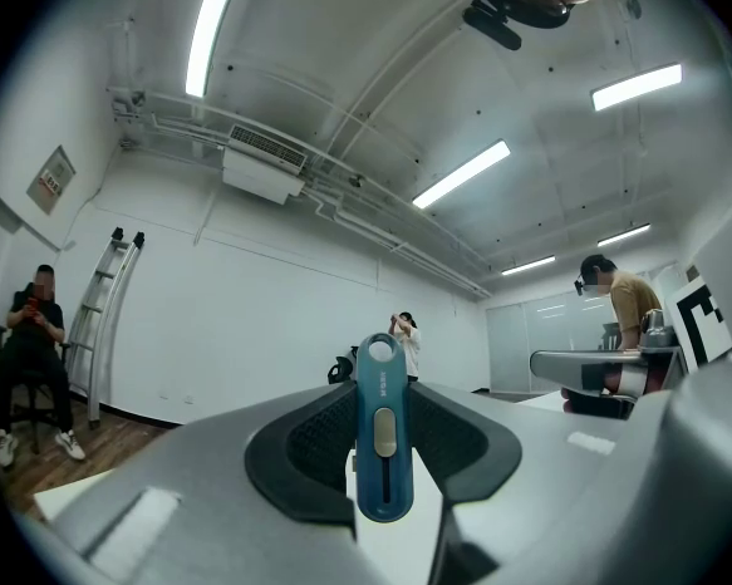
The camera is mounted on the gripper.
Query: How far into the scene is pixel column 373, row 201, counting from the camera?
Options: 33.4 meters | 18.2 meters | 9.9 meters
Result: 9.9 meters
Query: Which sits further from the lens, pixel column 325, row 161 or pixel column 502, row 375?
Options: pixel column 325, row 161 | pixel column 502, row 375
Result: pixel column 502, row 375
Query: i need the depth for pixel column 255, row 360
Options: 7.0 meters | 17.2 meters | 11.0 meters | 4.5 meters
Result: 7.0 meters
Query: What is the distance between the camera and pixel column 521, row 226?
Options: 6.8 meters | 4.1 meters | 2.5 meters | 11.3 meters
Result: 11.3 meters
